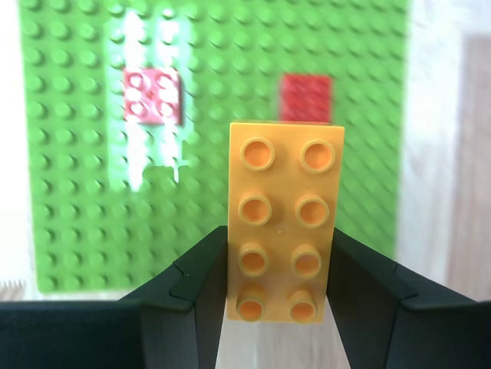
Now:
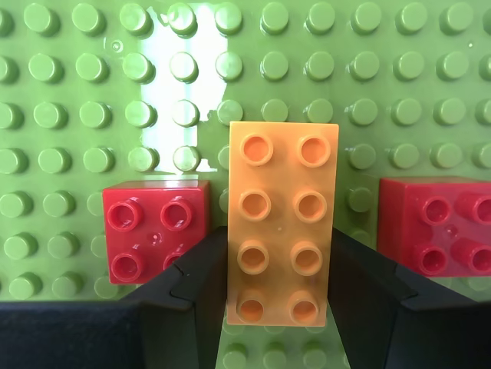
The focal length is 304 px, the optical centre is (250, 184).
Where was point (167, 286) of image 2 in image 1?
on the gripper
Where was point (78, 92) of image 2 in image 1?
[106, 32]
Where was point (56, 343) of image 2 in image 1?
on the gripper
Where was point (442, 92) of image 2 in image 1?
[307, 45]
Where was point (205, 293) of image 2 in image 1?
on the gripper
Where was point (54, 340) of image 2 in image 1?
on the gripper
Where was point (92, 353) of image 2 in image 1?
on the gripper
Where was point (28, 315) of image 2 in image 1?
on the gripper
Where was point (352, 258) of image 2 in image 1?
on the gripper
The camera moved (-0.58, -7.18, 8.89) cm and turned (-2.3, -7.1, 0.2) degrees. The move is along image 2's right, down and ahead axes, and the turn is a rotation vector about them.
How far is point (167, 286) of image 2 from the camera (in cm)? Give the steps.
Same point in image 1: it moves with the camera, so can't triangulate
Depth by eye ≈ 6.2 cm
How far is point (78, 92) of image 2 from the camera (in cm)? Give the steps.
Same point in image 1: (106, 32)
Lens distortion: small
Corrected for the turn = (106, 32) rotated by (2.3, 7.1, -0.2) degrees = (147, 25)
Disparity in x = 147 - 78 = 69 px
Pixels from centre = 147 - 250 = -103 px
Depth = (focal length · move right - pixels from centre · move ahead) / disparity = (304 · (-0.58) - (-103) · 8.89) / 69 = (-176.32 - (-915.67)) / 69 = 739.35 / 69 = 10.7 cm
